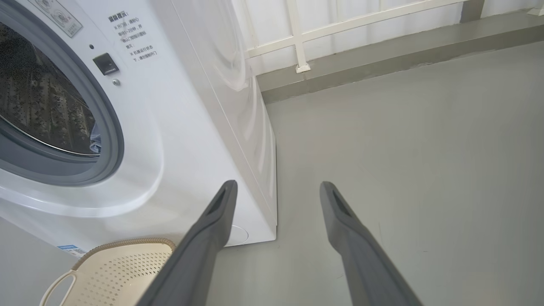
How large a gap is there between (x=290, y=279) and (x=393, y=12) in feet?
3.502

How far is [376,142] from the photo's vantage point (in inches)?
24.72

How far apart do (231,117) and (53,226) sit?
0.506 meters

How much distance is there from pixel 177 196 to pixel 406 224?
0.466 meters

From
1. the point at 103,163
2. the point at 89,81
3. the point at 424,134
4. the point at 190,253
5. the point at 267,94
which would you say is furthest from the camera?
the point at 267,94

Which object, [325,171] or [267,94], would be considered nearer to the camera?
[325,171]

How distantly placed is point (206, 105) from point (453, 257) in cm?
49.9

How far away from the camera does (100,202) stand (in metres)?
0.412

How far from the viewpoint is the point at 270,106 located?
0.990 metres

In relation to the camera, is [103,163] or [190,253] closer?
[190,253]

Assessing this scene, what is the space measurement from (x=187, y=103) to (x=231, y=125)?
8.9cm

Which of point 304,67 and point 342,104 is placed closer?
point 342,104

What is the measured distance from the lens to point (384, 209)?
47.2 centimetres

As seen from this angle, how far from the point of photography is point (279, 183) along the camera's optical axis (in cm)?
62.1

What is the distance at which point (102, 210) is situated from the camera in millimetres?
418

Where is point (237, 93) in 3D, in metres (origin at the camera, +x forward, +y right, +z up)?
(0.394, -0.068, 0.109)

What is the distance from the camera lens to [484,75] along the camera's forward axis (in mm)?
706

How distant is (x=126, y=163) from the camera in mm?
342

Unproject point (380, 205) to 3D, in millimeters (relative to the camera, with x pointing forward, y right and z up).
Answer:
(483, 251, -128)

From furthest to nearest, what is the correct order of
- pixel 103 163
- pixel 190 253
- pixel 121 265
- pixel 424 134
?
pixel 424 134 → pixel 121 265 → pixel 103 163 → pixel 190 253

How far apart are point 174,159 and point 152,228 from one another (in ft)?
0.781

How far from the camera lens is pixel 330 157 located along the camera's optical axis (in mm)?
640

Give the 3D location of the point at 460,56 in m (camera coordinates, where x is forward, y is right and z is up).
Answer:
(0.836, 0.786, 0.398)
